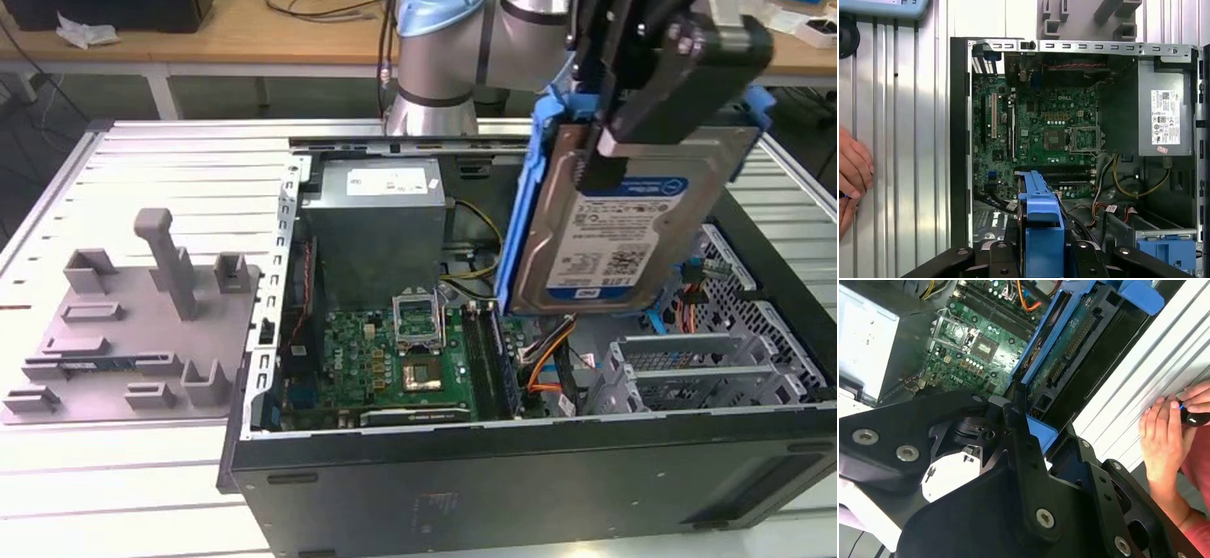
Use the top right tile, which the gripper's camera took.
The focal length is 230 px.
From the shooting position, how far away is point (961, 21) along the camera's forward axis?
46.8cm

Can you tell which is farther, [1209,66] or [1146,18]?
[1146,18]

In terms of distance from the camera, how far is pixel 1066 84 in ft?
1.27

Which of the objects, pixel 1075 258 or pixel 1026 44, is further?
pixel 1026 44

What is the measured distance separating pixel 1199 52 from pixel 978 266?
0.39m

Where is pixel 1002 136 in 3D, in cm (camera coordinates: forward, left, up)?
(45.2, 4.1, 1.3)

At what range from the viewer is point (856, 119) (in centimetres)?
45.3

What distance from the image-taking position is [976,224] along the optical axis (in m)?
0.37

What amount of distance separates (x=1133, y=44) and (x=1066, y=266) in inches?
11.81

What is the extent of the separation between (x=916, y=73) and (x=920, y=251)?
36.1cm

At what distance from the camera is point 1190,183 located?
0.33m

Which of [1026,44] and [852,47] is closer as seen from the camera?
[1026,44]

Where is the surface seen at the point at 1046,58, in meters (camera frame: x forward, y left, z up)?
(0.317, -0.032, 0.116)

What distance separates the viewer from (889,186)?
457mm

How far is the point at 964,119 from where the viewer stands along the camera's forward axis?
0.29 meters

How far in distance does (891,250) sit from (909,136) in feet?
0.77

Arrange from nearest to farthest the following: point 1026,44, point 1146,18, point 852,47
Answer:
point 1026,44 → point 852,47 → point 1146,18

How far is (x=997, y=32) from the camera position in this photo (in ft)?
1.54

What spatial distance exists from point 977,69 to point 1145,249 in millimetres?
387

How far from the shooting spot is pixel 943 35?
46.7cm

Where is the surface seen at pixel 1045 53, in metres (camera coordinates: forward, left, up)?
(0.307, -0.030, 0.118)

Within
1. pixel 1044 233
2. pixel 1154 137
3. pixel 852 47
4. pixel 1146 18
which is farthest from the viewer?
pixel 1146 18

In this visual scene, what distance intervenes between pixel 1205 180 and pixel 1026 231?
12.56 inches
